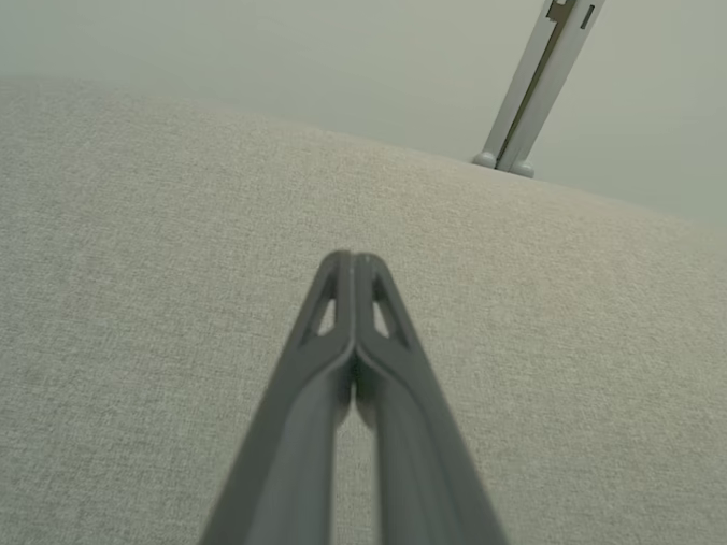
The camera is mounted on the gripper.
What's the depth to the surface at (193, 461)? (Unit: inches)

8.1 in

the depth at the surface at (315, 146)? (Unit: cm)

44.4 cm

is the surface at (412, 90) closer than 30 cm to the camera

No

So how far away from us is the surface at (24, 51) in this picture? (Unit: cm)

75.7 cm

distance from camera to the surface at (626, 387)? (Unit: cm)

29.9 cm

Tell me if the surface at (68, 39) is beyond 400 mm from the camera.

Yes

